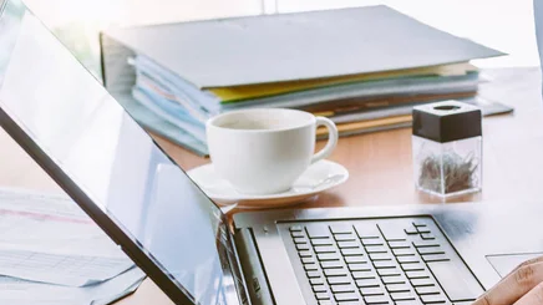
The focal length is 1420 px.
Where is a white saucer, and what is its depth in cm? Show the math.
Position in the image: (288, 197)
Endpoints: (202, 189), (346, 179)
Size in the image = √((346 − 202)² + (189 − 179)²) = 144 px
Real size ≈ 13.4 cm
Distance from the camera = focal length × real size ÷ size in the image = 1420 × 13.4 ÷ 144 = 132.1 cm
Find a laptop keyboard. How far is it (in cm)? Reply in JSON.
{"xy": [385, 280], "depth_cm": 104.7}
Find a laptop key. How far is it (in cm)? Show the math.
Position in the image: (456, 280)
Endpoints: (429, 264), (478, 295)
Size in the image = √((478 − 429)² + (295 − 264)²) = 58 px
Real size ≈ 4.4 cm
Distance from the camera = focal length × real size ÷ size in the image = 1420 × 4.4 ÷ 58 = 107.7 cm
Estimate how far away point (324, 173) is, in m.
1.346
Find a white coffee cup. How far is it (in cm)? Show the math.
Position in the image: (265, 147)
Endpoints: (209, 152), (336, 140)
Size in the image = √((336 − 209)² + (152 − 140)²) = 128 px
Real size ≈ 11.4 cm
Distance from the camera = focal length × real size ÷ size in the image = 1420 × 11.4 ÷ 128 = 126.5 cm
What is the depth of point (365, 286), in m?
1.036
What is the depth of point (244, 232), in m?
1.165
